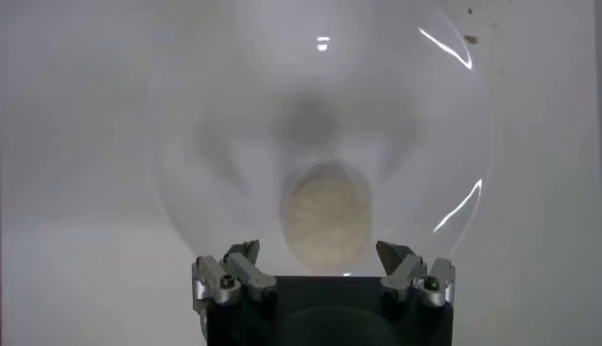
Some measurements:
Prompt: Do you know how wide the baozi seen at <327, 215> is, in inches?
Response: From the image, the width of the baozi seen at <327, 215> is estimated at 3.3 inches.

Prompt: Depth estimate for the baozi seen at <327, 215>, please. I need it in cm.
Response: In this image, the depth of the baozi seen at <327, 215> is roughly 29.4 centimeters.

